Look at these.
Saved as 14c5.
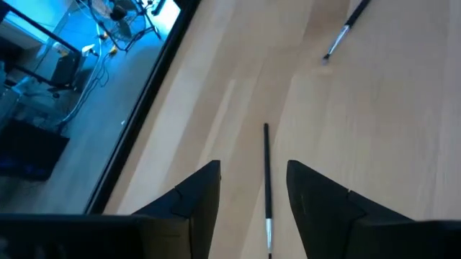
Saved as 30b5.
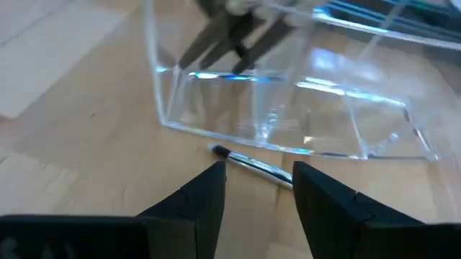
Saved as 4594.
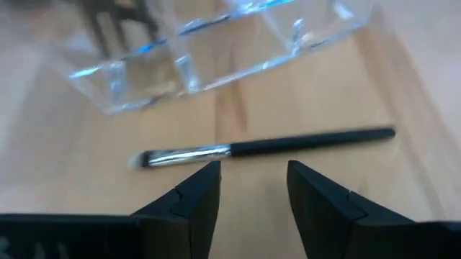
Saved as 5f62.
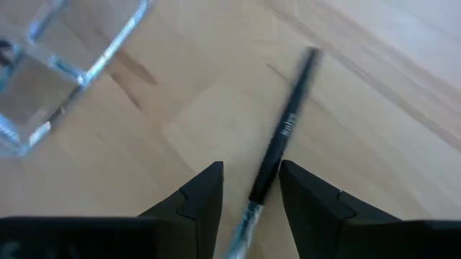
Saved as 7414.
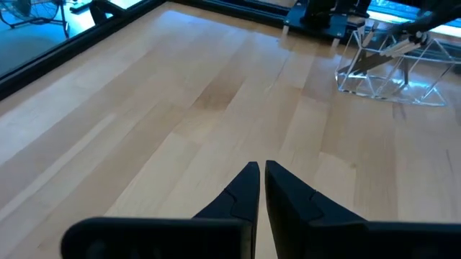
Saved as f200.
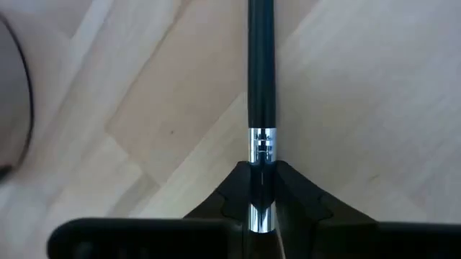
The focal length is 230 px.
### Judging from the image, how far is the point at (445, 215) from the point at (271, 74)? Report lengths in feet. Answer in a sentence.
distance from the point at (445, 215) to the point at (271, 74) is roughly 0.3 feet

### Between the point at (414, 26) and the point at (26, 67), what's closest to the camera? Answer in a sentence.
Of the two, the point at (414, 26) and the point at (26, 67), the one nearest the camera is the point at (414, 26).

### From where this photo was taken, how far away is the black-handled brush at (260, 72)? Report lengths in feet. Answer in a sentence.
In this image, the depth of the black-handled brush at (260, 72) is roughly 0.3 feet.

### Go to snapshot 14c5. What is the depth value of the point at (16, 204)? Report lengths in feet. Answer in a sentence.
Along the camera's viewing axis, the point at (16, 204) is 8.6 feet out.

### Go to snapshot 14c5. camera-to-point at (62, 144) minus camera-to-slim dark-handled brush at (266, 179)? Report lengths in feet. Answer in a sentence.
The point at (62, 144) is farther from the camera than the slim dark-handled brush at (266, 179) by 8.1 feet.

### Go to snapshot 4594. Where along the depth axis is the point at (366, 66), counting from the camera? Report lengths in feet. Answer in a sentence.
In camera coordinates, the point at (366, 66) has a depth of 0.5 feet.

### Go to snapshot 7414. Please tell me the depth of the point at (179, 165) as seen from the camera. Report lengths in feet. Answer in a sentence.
In camera coordinates, the point at (179, 165) has a depth of 0.9 feet.

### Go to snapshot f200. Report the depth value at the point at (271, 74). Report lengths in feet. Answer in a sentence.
The point at (271, 74) sits 0.3 feet from the camera.

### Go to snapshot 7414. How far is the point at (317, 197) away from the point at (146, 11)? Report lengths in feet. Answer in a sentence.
The actual distance between the point at (317, 197) and the point at (146, 11) is close to 2.0 feet.

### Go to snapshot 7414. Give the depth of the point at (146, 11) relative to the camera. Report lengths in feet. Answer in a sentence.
The point at (146, 11) appears at a camera distance of 1.8 feet.

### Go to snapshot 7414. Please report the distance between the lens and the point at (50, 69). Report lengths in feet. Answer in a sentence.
Along the camera's viewing axis, the point at (50, 69) is 1.2 feet out.

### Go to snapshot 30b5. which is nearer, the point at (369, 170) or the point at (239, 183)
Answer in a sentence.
Depth-wise, of the point at (369, 170) and the point at (239, 183), the nearer is the point at (239, 183).

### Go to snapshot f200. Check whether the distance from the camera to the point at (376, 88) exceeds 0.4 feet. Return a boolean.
False

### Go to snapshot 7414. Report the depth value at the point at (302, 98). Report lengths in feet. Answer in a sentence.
The camera is separated from the point at (302, 98) by 1.2 feet.

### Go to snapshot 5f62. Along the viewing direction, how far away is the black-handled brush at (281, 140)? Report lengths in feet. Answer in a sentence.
From the lens, the black-handled brush at (281, 140) is about 0.4 feet away.

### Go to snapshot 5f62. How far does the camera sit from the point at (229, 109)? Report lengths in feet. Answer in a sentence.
Relative to the camera, the point at (229, 109) sits at a depth of 0.4 feet.

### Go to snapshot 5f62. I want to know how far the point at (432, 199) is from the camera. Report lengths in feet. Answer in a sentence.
The photo places the point at (432, 199) at a depth of 0.3 feet.

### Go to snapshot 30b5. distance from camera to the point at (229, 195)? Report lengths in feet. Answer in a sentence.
The photo places the point at (229, 195) at a depth of 0.4 feet.

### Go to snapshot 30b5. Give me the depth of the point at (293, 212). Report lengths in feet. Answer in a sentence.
From the look of it, the point at (293, 212) is 0.4 feet from the camera.

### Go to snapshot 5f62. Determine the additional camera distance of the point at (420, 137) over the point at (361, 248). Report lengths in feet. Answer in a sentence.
Compared with the point at (361, 248), the point at (420, 137) is farther from the lens by 0.2 feet.

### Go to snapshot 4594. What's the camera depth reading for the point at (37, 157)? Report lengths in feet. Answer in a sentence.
The point at (37, 157) lies at roughly 0.5 feet from the camera.

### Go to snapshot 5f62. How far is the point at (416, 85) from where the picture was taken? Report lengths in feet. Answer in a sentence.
From the lens, the point at (416, 85) is about 0.4 feet away.

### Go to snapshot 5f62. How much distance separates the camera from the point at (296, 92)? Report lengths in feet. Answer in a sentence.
From the look of it, the point at (296, 92) is 0.4 feet from the camera.

